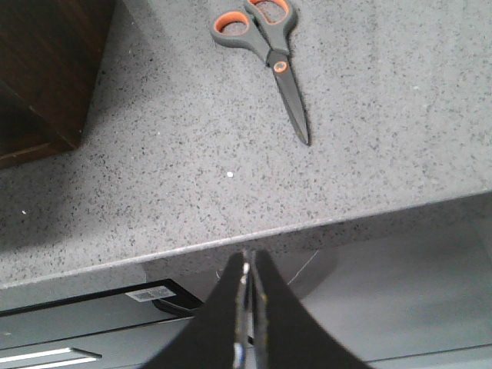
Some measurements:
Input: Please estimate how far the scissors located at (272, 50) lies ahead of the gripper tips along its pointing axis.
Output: 0.244 m
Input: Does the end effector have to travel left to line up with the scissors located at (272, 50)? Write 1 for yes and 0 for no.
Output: 0
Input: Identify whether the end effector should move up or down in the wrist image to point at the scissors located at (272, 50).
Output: Up
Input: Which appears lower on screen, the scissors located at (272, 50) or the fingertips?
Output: The fingertips
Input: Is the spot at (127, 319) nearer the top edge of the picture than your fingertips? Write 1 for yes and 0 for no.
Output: 0
